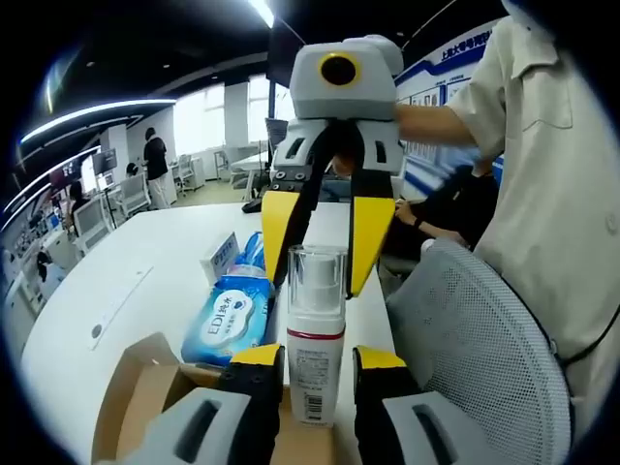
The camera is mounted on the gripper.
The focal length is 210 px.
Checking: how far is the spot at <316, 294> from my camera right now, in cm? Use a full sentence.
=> The spot at <316, 294> has a depth from the camera of 8.8 cm.
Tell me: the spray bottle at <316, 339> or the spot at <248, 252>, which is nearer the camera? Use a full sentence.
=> Of the spray bottle at <316, 339> and the spot at <248, 252>, the camera is closer to the spray bottle at <316, 339>.
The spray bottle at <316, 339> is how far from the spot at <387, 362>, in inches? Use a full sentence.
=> The 3D distance between the spot at <387, 362> and the spray bottle at <316, 339> comes to 1.5 in.
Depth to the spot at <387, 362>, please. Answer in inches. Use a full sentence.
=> The range from the camera to the spot at <387, 362> is 3.4 in.
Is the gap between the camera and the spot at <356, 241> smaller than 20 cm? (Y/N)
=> Y.
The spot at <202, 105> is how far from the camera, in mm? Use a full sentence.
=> Seen from the camera, the spot at <202, 105> lies at a depth of 3170 mm.
